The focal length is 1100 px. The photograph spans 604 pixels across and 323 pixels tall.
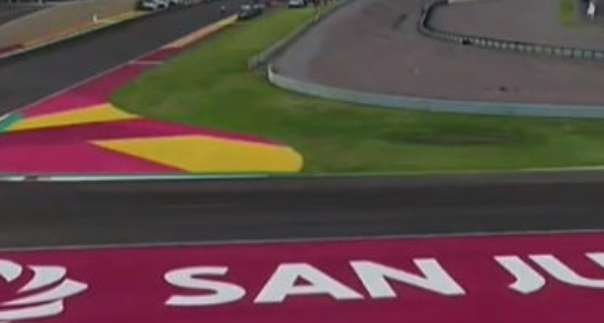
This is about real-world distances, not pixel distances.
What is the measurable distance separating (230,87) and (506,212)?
2528 centimetres

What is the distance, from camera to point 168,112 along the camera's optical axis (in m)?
41.2

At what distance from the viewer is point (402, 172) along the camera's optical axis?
2811 cm

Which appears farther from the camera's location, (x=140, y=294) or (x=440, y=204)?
(x=440, y=204)

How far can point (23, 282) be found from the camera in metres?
19.0

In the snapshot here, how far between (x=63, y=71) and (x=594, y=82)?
2678 cm

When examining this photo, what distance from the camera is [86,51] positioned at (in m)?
66.9

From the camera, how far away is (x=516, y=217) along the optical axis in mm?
22894

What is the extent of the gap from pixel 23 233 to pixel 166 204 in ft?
11.7

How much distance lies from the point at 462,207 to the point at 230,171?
735 centimetres

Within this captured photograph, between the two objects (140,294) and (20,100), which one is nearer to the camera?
(140,294)

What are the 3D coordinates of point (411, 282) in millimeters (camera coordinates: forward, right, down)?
(18484, 1835, 2038)

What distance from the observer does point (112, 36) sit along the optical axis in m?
76.8

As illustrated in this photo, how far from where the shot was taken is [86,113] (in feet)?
136

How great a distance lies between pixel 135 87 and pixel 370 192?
85.5 ft

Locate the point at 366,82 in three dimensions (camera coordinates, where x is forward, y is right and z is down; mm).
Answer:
(48645, 2879, -3496)

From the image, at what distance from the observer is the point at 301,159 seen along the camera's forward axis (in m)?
30.2

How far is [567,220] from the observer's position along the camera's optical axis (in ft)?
74.2

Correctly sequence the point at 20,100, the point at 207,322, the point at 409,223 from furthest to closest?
the point at 20,100 → the point at 409,223 → the point at 207,322

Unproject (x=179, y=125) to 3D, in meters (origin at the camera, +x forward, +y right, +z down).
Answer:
(37.54, -4.14, -1.23)

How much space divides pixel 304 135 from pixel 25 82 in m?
22.2

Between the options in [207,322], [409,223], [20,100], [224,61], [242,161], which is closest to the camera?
[207,322]
